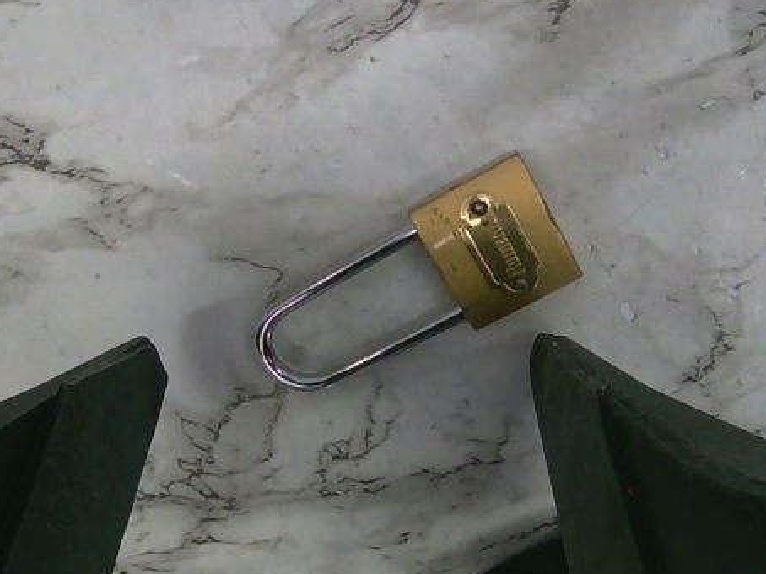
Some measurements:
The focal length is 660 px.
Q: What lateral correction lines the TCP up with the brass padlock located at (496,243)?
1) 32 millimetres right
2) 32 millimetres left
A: 1)
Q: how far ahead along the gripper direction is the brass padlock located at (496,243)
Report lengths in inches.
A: 0.3 inches
